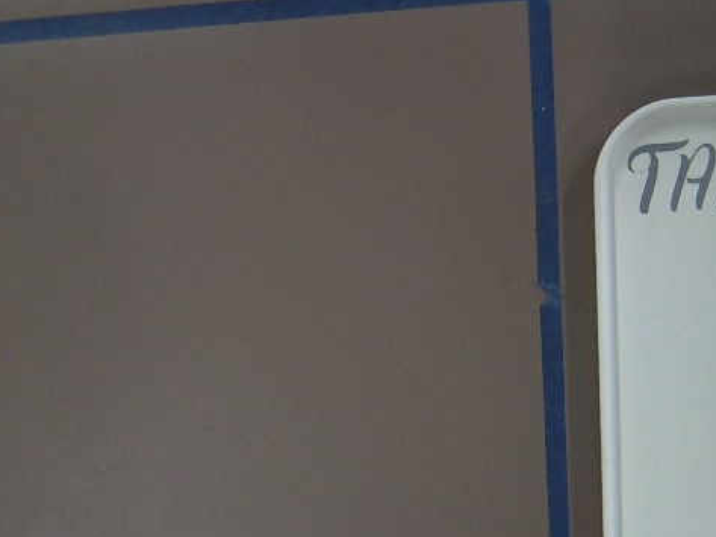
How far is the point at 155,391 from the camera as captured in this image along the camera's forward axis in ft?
1.12

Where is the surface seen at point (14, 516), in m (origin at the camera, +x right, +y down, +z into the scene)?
(-0.173, 0.125, 0.354)

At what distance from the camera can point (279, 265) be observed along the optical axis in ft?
1.09

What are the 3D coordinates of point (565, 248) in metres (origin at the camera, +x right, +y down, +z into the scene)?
(0.095, -0.009, 0.319)

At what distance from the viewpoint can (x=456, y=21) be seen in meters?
0.32

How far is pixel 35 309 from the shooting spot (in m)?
0.34

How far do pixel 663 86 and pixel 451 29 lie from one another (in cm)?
9.7

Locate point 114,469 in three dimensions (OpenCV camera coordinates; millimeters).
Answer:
(-120, 99, 347)

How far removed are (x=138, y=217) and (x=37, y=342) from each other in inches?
3.17

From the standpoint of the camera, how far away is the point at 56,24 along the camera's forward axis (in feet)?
1.09

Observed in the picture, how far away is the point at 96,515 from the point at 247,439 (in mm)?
87

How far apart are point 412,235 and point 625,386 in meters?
0.12

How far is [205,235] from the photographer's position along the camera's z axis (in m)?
0.34

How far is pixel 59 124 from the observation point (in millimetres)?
336

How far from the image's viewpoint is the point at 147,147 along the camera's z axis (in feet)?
1.09

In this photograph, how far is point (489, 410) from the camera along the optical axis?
0.33 m

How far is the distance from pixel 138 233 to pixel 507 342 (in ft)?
0.59

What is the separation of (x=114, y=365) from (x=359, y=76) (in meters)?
0.18
